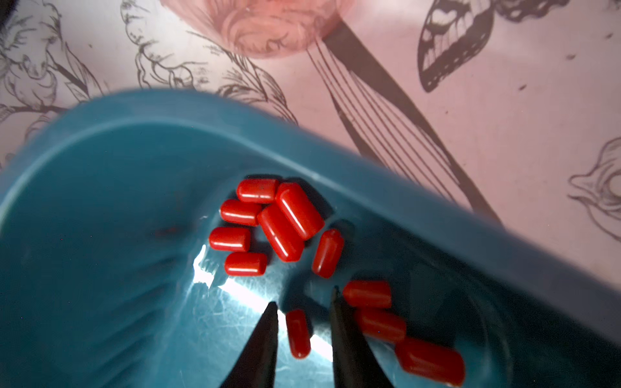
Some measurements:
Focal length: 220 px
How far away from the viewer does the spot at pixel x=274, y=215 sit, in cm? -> It's about 9.0 cm away.
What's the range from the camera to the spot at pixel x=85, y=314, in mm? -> 73 mm, roughly.
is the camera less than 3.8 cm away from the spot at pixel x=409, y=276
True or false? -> false
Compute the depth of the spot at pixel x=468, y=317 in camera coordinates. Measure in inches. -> It's roughly 3.4 in from the lens.
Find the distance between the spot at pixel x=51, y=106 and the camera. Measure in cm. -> About 12.3 cm from the camera.
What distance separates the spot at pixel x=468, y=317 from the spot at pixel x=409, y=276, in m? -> Roughly 0.026 m in a straight line.
